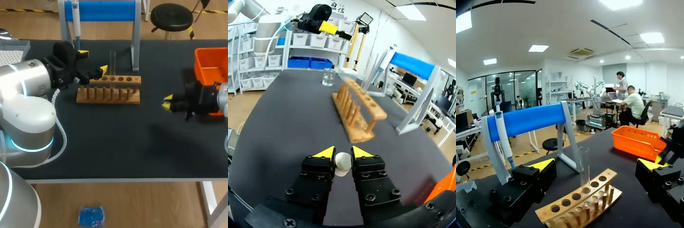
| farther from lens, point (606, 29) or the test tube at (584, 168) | point (606, 29) |
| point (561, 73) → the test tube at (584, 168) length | 4.94 m |
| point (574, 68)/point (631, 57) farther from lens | point (574, 68) |
